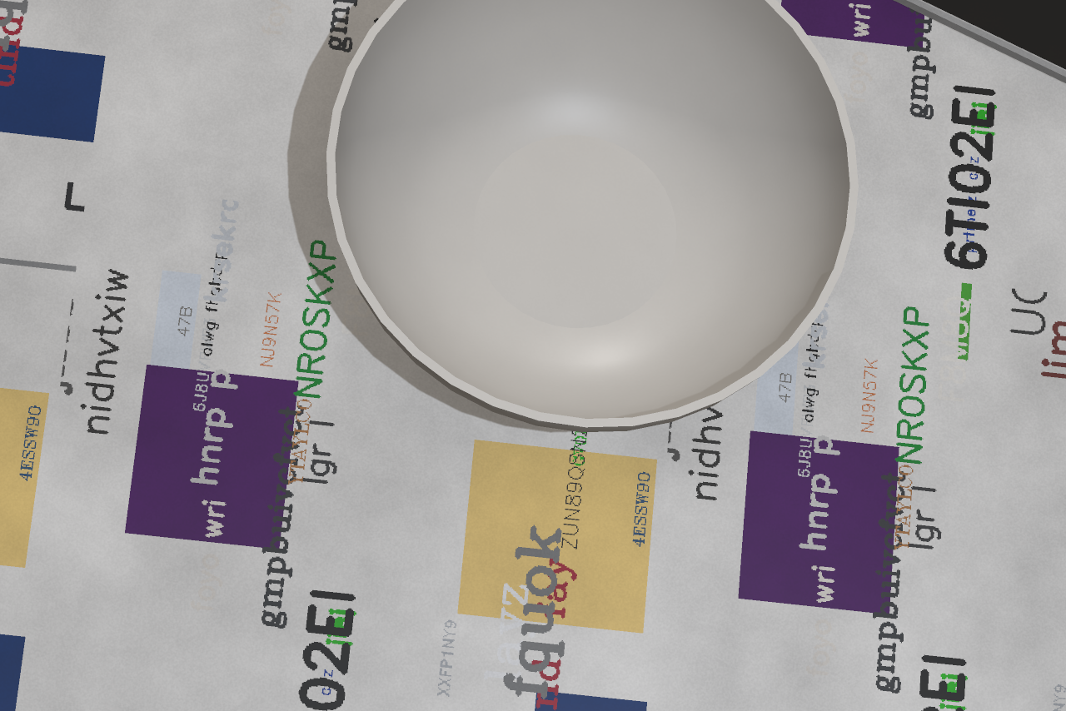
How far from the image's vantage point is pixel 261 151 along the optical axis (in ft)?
3.875

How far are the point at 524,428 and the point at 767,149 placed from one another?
0.133m

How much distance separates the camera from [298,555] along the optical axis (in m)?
1.140

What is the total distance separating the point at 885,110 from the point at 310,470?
0.835 ft

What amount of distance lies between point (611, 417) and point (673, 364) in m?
0.043

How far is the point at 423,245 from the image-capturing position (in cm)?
116.4

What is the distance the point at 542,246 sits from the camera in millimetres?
1176

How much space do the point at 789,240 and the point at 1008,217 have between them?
0.095 meters

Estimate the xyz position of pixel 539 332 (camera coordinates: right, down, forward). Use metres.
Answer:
(0.002, -0.008, 1.165)

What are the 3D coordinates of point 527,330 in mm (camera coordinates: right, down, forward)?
(-2, -9, 1165)

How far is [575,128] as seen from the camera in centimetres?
118.9

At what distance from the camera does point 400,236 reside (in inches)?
45.56

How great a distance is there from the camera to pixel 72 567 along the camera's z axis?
113.2 centimetres

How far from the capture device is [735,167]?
1.178 metres
